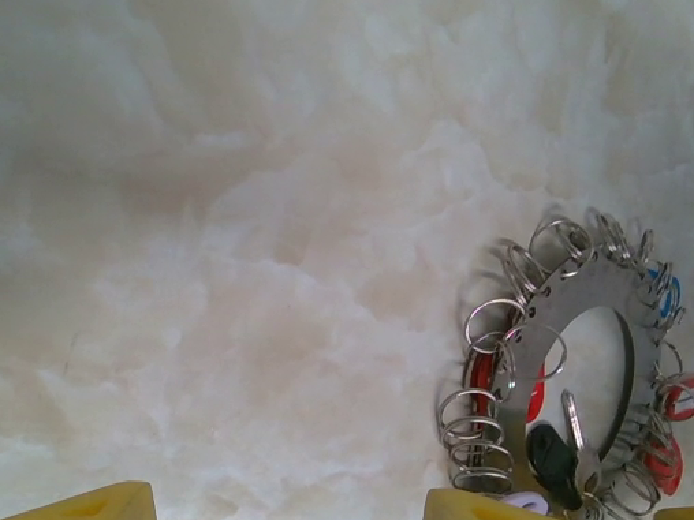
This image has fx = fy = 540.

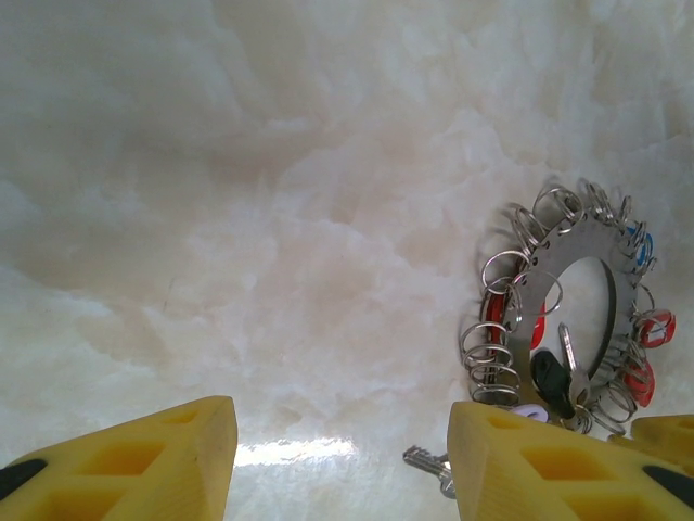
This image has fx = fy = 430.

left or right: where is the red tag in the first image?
right
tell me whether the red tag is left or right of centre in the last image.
right
